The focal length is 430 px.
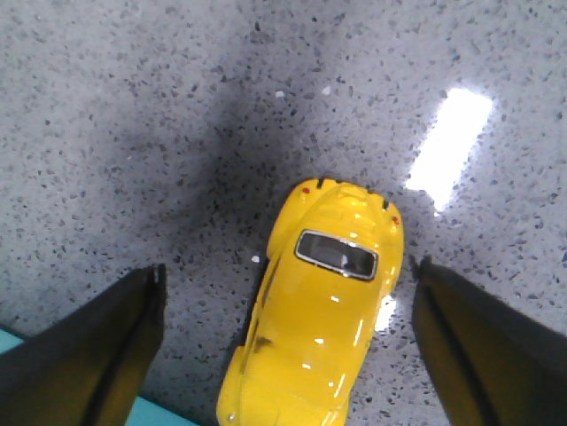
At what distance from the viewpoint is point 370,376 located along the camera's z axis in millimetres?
177

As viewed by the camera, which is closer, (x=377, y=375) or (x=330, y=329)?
(x=330, y=329)

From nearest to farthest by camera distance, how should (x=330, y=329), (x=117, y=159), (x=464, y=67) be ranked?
(x=330, y=329) → (x=464, y=67) → (x=117, y=159)

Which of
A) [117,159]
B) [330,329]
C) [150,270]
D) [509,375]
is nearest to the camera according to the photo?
[509,375]

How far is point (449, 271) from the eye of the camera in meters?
0.10

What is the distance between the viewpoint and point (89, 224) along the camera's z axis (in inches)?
7.39

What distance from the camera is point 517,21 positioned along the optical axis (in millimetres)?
154

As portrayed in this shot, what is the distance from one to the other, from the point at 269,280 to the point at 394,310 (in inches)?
2.24

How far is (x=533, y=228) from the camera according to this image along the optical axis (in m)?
0.16

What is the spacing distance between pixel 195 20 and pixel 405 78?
0.08 m

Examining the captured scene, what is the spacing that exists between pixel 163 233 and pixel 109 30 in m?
0.09

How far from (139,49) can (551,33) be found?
15.3cm

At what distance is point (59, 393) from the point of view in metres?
0.07

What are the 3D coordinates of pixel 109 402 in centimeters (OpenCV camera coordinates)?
(-3.3, 3.9, 8.2)

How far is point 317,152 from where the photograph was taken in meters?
0.17

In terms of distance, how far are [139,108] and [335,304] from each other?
0.11 metres

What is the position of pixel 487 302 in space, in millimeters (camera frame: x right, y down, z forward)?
(40, 21, 86)

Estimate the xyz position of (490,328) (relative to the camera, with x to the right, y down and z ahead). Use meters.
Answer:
(0.037, 0.024, 0.078)

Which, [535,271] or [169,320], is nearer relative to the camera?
[535,271]

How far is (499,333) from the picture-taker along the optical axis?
76mm

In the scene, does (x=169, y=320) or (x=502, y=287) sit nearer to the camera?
(x=502, y=287)

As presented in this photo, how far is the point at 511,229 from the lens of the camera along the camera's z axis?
163mm

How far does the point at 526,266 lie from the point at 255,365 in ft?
0.35
